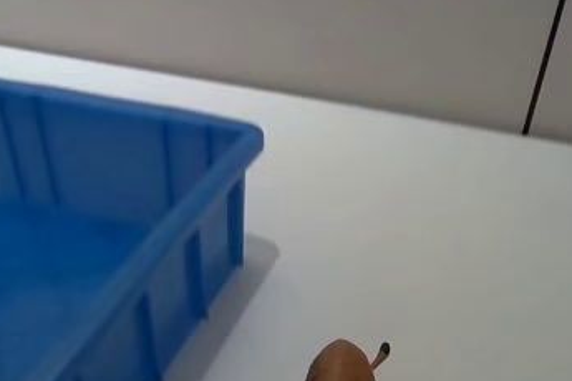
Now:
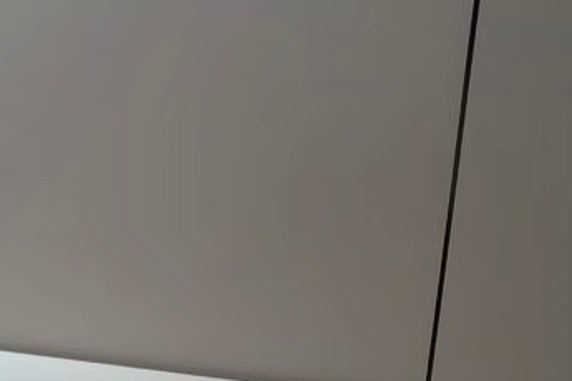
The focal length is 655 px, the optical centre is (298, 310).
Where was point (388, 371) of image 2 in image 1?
[486, 97]
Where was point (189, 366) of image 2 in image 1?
[262, 82]
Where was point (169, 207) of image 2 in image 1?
out of view
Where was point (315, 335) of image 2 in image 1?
[407, 47]
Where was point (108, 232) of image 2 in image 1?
out of view
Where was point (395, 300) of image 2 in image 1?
[507, 4]
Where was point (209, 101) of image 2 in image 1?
out of view
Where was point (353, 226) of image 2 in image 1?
out of view
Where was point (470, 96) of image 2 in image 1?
out of view
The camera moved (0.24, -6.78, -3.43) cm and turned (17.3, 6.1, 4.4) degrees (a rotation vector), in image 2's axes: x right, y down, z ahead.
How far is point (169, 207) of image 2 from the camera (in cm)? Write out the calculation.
In image 1: out of view, so can't triangulate
Depth ≈ 54.6 cm
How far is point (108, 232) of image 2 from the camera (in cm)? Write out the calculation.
In image 1: out of view, so can't triangulate
Depth ≈ 56.4 cm
